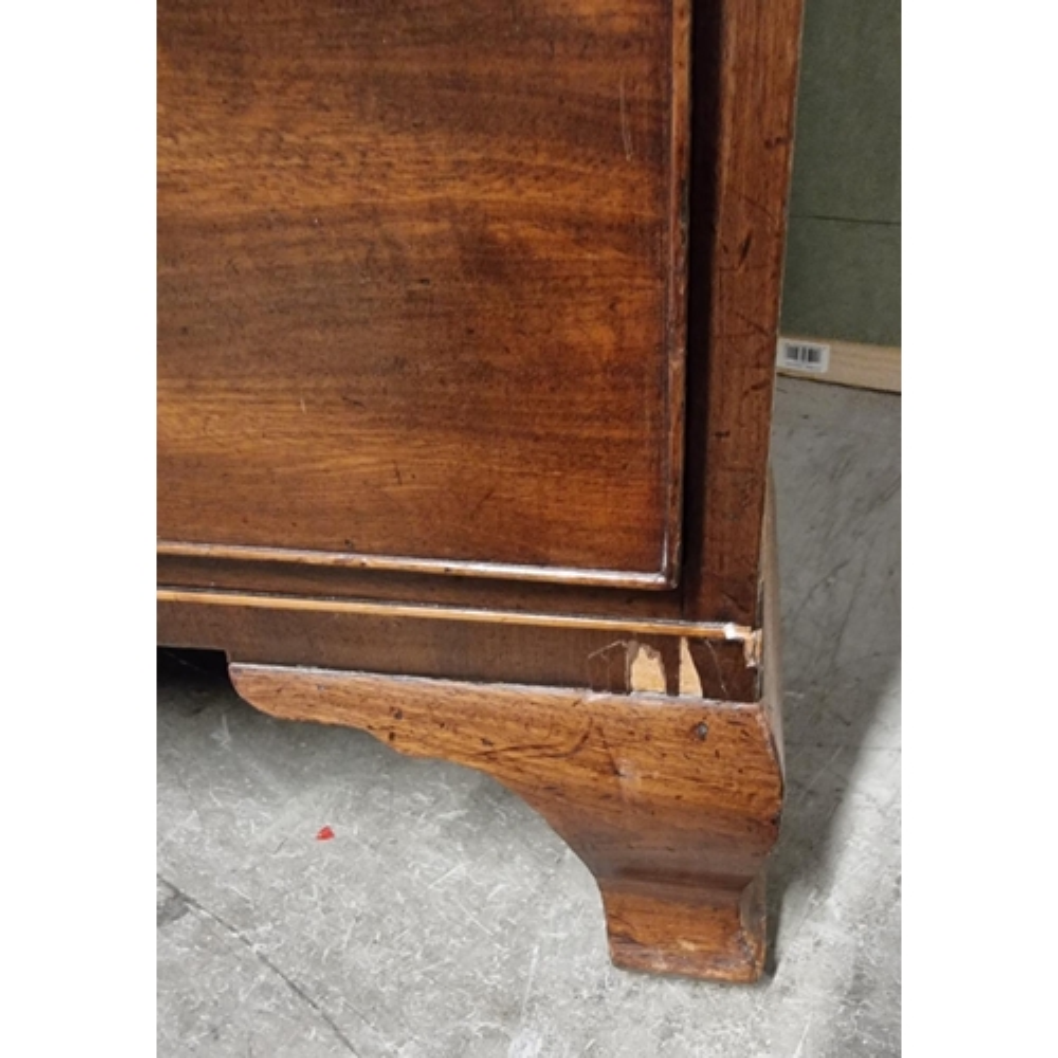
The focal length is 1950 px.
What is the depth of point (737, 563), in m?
0.708
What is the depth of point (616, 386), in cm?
68.2
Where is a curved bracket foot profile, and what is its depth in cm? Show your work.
Location: (595, 792)
Edges: (231, 665), (760, 872)
Size in the image = √((760 - 231)² + (872 - 665)²) = 568 px
True size ≈ 22.5 cm
Depth = focal length · true size / size in the image = 1950 · 22.5 / 568 = 77.2 cm
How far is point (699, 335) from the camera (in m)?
0.672
